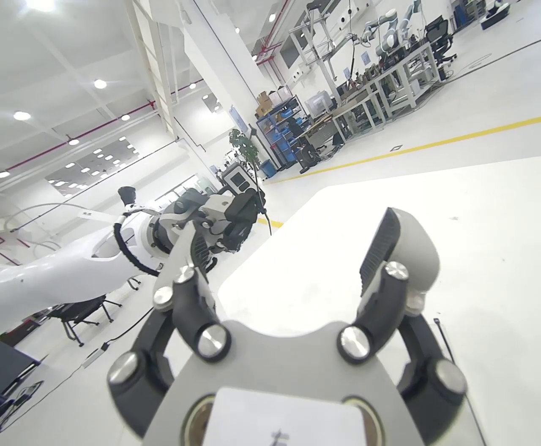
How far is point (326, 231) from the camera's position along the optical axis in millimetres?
542

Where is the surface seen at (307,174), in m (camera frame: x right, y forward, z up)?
(0.437, 3.906, 0.701)

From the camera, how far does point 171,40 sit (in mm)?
4548

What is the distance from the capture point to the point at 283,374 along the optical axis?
52 mm

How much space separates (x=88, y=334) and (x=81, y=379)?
5.265 ft

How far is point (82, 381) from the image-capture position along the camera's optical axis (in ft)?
7.075

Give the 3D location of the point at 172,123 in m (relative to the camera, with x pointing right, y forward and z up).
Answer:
(-3.798, 6.258, 2.834)

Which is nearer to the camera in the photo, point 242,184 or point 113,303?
point 242,184

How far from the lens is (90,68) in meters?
4.302

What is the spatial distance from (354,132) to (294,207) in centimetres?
246.6

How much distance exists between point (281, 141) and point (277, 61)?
11.765 ft

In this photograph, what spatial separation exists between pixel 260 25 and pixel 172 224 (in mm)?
7515

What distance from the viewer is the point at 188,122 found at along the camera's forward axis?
6306 mm

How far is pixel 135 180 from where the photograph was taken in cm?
597.2

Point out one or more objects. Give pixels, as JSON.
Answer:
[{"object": "tie", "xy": [262, 207]}]

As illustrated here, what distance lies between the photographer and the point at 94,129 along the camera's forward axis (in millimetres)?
5667

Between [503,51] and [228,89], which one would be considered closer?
[503,51]
